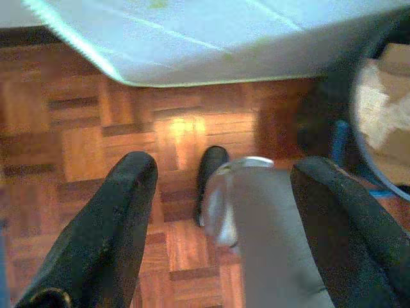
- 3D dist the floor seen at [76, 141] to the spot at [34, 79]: 18.5 cm
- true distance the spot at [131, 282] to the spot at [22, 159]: 72.8 cm
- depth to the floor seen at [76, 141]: 64.5 cm
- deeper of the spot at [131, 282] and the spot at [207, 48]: the spot at [207, 48]
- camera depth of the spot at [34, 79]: 64.1 cm
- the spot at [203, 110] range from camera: 64.4 cm
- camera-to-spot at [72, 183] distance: 65.1 cm
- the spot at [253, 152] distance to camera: 65.0 cm
